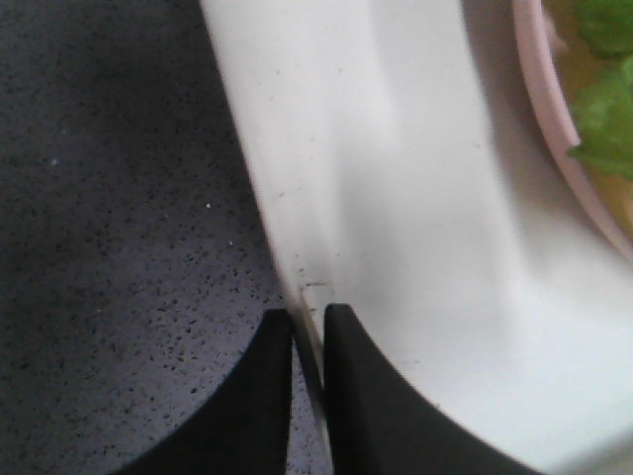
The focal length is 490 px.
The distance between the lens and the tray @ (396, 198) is 142 millimetres.
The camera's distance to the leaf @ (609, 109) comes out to 123 millimetres.
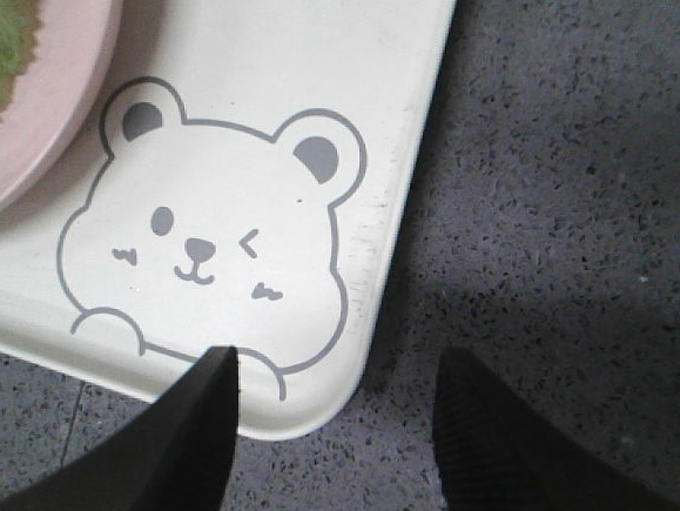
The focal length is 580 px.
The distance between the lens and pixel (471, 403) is 97 millimetres.
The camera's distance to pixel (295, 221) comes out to 197 millimetres.
